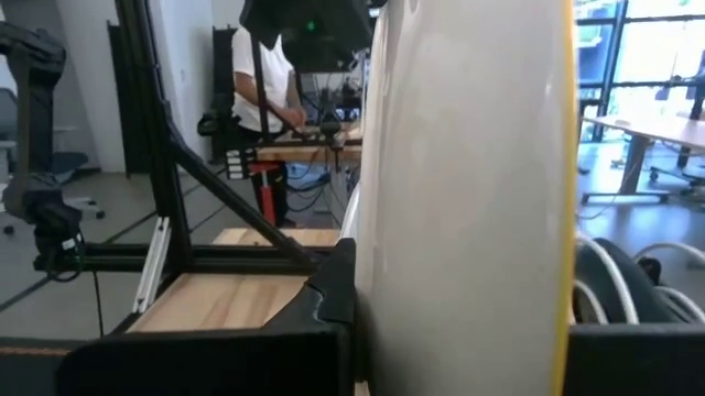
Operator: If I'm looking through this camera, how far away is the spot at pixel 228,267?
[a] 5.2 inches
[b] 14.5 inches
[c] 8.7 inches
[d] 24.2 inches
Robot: [d] 24.2 inches
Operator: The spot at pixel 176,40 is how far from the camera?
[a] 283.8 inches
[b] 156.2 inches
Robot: [b] 156.2 inches
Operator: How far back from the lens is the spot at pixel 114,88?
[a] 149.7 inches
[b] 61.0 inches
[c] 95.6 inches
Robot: [a] 149.7 inches
